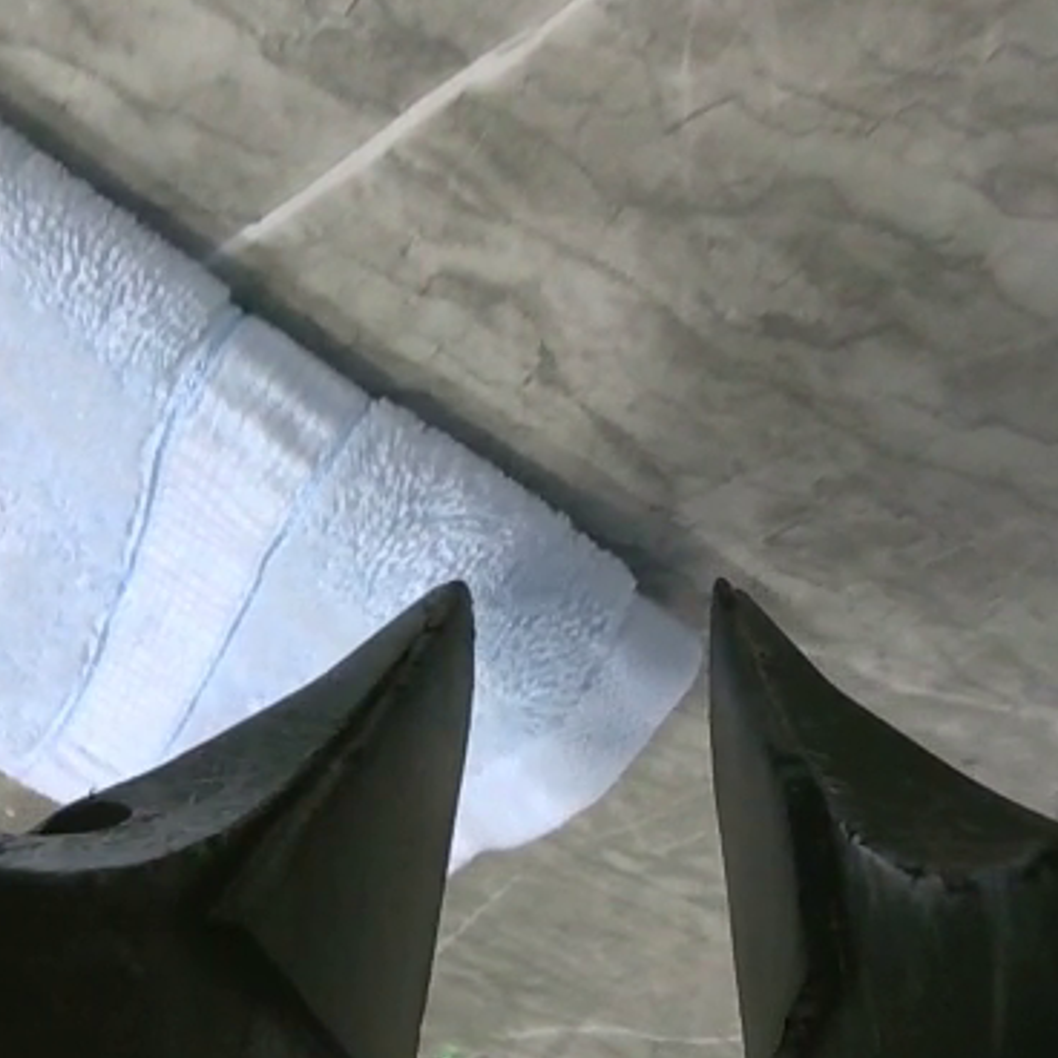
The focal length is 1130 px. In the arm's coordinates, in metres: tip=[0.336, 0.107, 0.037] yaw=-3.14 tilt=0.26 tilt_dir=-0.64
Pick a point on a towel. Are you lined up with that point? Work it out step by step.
Towel: pixel (38, 493)
Going straight down, the gripper lands at: (628, 486)
Offset right in the image: about -0.100 m
Offset up in the image: about -0.014 m
Image right, in the arm's axes = (cos(yaw), sin(yaw)) = (cos(-3.14), sin(-3.14)) = (-1.000, -0.002)
Image up, in the arm's axes = (-sin(yaw), cos(yaw)) = (0.002, -1.000)
Move = offset right * image right + offset up * image up = -0.100 * (-1.000, -0.002) + (-0.014) * (0.002, -1.000) = (0.100, 0.014) m
Target = tip + move = (0.336, 0.107) + (0.100, 0.014) = (0.436, 0.121) m
Distance to move = sqrt(0.100^2 + 0.014^2) = 0.101 m
Lined up (within 0.02 m)? 0.101 >= 0.02, so no
